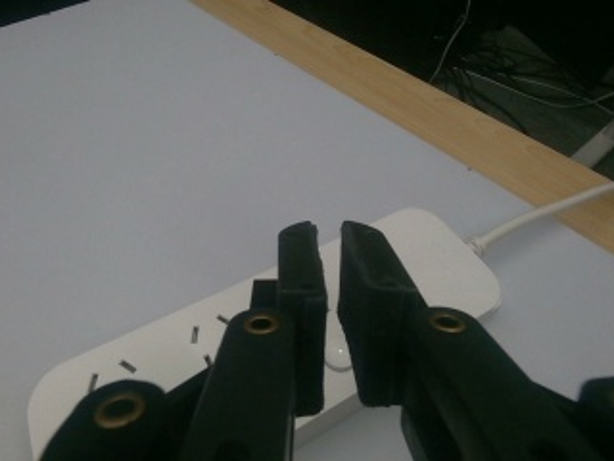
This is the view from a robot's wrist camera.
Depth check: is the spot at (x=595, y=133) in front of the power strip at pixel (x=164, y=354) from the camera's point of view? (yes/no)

no

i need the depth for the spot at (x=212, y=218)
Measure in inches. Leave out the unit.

9.8

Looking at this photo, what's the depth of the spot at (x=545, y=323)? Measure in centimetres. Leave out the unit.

22.4

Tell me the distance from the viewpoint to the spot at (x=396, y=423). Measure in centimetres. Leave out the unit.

18.5

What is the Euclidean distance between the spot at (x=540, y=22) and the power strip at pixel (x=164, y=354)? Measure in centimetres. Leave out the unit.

185.5

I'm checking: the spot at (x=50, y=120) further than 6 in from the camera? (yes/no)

yes

